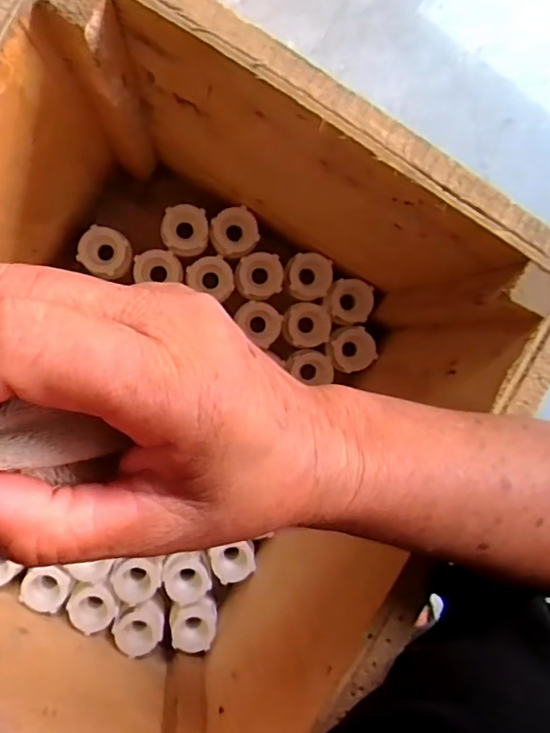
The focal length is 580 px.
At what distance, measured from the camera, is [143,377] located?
0.420 ft

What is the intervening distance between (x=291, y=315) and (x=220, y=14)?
0.839 feet

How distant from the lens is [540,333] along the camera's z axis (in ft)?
0.95

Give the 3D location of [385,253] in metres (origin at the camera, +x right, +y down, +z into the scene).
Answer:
(0.087, -0.089, 0.451)

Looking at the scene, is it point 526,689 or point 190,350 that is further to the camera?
point 526,689

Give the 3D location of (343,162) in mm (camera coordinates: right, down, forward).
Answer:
(35, -105, 295)

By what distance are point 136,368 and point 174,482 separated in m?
0.04

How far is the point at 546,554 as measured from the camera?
0.23 m

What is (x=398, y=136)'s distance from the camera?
26.6 cm

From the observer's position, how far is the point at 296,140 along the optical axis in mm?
307

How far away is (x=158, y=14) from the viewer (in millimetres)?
252

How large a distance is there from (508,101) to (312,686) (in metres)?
0.55

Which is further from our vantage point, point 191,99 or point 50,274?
point 191,99

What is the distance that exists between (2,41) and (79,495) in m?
0.21

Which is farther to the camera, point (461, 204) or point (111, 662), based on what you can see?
point (111, 662)

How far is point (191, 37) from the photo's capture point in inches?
10.11

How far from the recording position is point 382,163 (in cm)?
26.7

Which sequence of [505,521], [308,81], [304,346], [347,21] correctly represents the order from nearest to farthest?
[505,521] → [308,81] → [304,346] → [347,21]

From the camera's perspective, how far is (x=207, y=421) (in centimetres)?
13.6

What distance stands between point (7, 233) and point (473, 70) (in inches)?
18.38

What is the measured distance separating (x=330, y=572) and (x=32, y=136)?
0.998ft

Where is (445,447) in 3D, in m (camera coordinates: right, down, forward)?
(0.064, 0.030, 0.215)

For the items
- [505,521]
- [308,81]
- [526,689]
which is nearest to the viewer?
[526,689]
